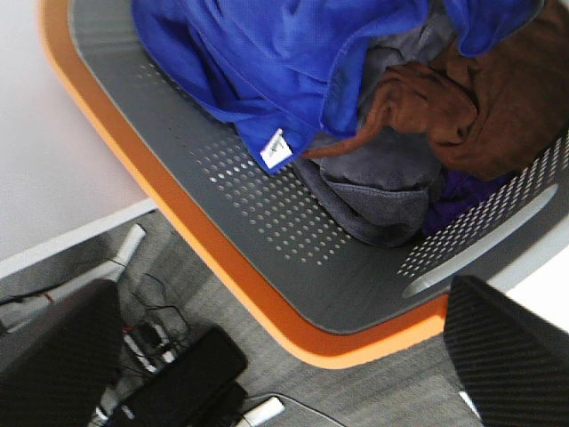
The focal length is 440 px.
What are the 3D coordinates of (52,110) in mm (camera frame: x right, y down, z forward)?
(-185, -67, 357)

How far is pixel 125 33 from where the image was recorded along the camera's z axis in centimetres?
40.7

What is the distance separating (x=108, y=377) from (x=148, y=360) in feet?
5.64

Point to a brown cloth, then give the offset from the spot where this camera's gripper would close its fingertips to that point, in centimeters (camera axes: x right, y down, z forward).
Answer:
(462,107), offset (13.7, -9.8, 21.5)

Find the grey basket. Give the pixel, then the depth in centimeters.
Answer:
[268,223], 36.7 centimeters

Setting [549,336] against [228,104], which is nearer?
[549,336]

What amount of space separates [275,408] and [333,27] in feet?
4.48

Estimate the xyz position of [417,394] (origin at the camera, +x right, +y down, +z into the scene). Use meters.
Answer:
(0.335, 0.499, 1.103)

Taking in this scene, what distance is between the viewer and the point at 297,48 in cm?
34.7

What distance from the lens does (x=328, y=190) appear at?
403 mm

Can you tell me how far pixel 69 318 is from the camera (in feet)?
0.31

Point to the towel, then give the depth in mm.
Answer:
[268, 62], 379 mm

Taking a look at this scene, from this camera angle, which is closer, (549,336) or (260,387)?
(549,336)

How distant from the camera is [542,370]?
0.08 metres

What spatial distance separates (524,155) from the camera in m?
0.32

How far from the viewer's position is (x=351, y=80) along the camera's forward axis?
1.053ft

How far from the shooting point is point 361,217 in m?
0.39

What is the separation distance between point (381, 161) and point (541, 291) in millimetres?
183

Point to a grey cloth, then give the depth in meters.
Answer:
(382, 187), 0.366 meters

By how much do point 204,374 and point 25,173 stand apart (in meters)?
1.19

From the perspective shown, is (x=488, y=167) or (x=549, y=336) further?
(x=488, y=167)
